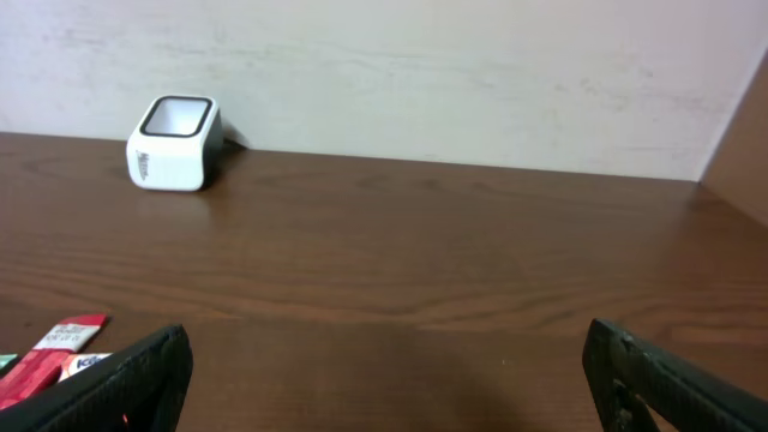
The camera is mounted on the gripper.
How far do I need to slide sideways to line up with the red packet?
0.223 meters left

Would the hand remain short of the red packet following a 0.05 meters forward move along its axis? Reply YES or NO.
YES

Is the red packet higher or lower than the gripper's aim point in the wrist camera, and by what distance?
0.125 meters down

